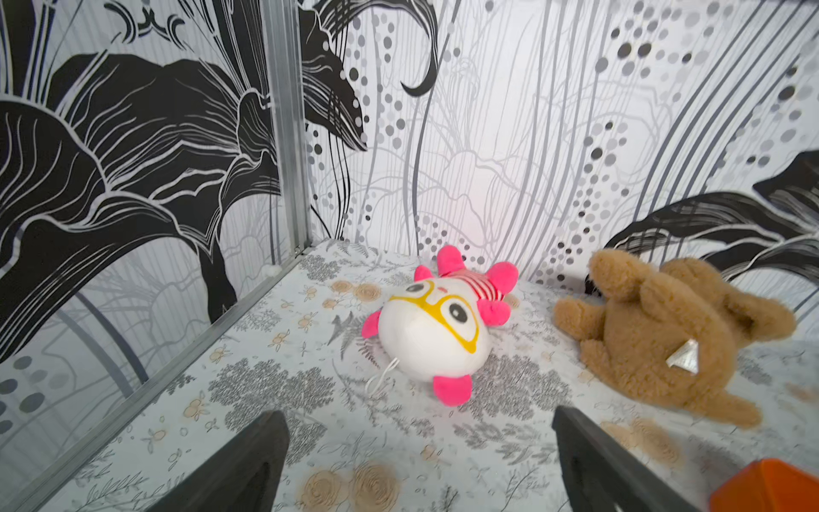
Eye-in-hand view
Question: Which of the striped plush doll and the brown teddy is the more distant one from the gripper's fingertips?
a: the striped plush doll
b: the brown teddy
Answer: b

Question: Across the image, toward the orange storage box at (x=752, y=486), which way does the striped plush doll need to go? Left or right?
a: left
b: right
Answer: b

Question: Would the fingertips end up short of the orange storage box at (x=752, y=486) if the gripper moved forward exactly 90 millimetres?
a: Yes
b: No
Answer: b

